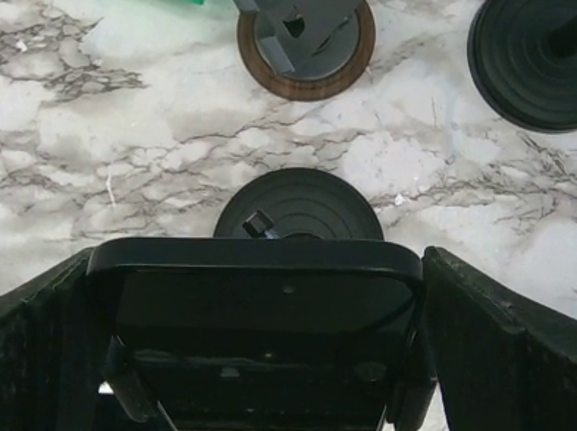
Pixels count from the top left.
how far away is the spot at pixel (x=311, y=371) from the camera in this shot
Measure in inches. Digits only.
5.8
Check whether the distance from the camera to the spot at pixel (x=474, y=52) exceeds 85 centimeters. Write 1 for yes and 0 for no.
0
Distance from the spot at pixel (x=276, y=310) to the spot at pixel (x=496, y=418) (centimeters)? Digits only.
4.7
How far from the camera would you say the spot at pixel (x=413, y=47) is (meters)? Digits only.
0.391
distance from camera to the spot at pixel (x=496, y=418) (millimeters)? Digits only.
96
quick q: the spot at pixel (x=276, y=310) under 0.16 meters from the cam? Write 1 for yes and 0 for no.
1
